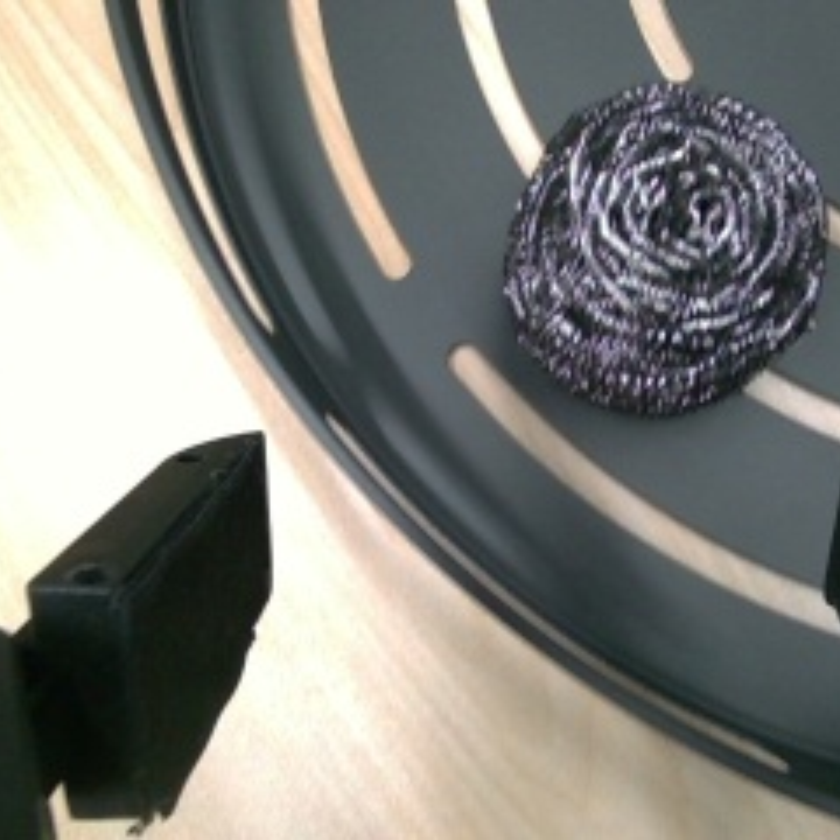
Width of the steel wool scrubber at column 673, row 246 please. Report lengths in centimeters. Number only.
5.7
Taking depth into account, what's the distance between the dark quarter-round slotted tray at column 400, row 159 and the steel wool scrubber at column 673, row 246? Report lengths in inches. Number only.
3.0
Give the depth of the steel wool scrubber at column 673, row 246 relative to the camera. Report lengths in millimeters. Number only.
134
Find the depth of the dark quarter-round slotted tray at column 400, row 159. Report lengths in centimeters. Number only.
17.8
